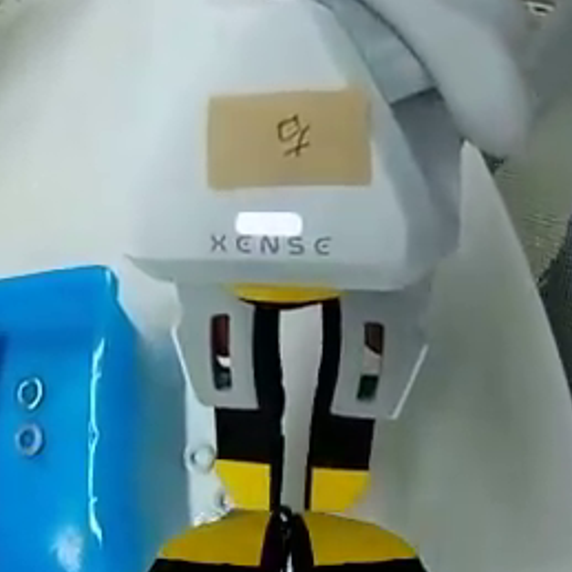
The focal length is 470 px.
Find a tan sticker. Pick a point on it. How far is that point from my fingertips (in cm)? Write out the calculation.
Where the fingertips would meet: pixel (296, 519), depth ≈ 11.6 cm
Tan sticker: pixel (297, 135), depth ≈ 6.8 cm
Forward = object depth - fingertip depth = 6.8 - 11.6 = -4.8 cm
Right of the fingertips ≈ -0.1 cm
Down from the fingertips ≈ -8.4 cm
Distance = √(forward² + right² + down²) = √((-4.8)² + (-0.1)² + (-8.4)²) = 9.7 cm
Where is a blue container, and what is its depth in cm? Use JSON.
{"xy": [32, 526], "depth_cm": 20.0}
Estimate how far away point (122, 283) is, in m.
0.271
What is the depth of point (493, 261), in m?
0.266
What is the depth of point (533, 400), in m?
0.224
